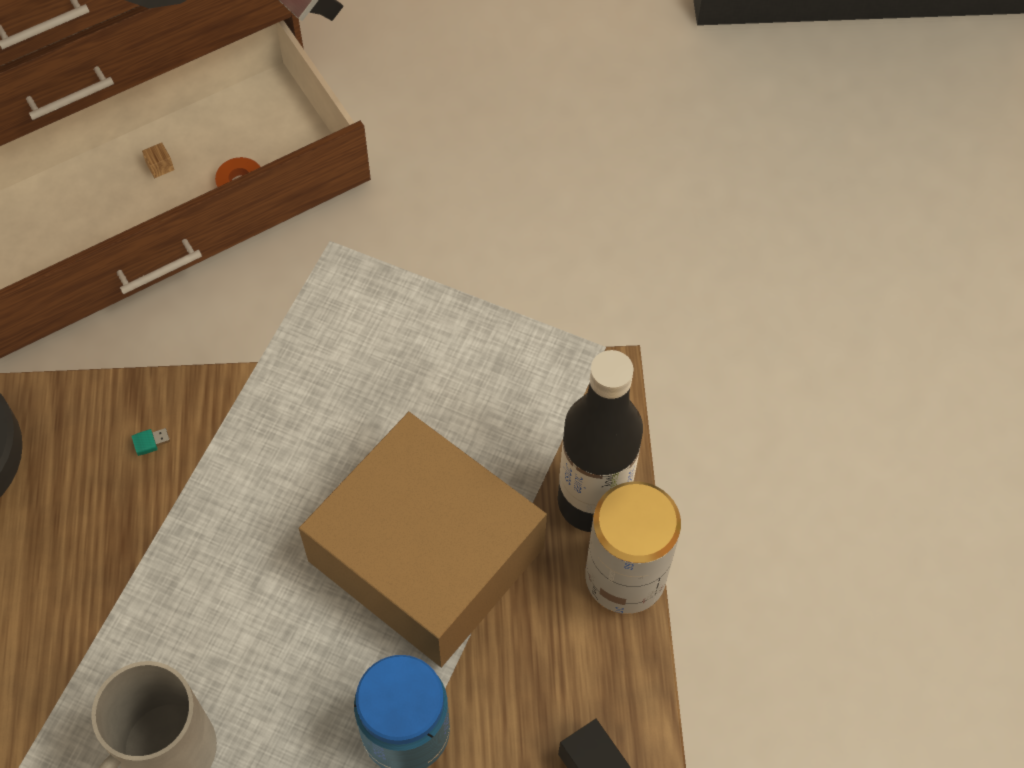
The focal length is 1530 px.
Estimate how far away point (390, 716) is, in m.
1.103
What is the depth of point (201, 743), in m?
1.134
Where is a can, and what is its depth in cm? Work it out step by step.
Position in the image: (632, 546)
Opposite edges: (590, 537), (672, 557)
Apparent span = √((672 - 590)² + (557 - 537)²) = 84 px
True span ≈ 6.3 cm
Depth = focal length × true span / apparent span = 1530 × 6.3 / 84 = 114.8 cm
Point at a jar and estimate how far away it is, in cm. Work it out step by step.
Position in the image: (402, 713)
Opposite edges: (354, 711), (448, 711)
Apparent span = 448 - 354 = 94 px
True span ≈ 6.9 cm
Depth = focal length × true span / apparent span = 1530 × 6.9 / 94 = 112.3 cm
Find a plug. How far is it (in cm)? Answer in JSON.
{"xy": [149, 440], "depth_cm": 130.0}
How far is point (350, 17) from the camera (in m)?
2.472
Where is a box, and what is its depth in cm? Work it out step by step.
Position in the image: (424, 537)
Opposite edges: (349, 474), (501, 596)
Apparent span = √((501 - 349)² + (596 - 474)²) = 195 px
True span ≈ 15.5 cm
Depth = focal length × true span / apparent span = 1530 × 15.5 / 195 = 121.6 cm
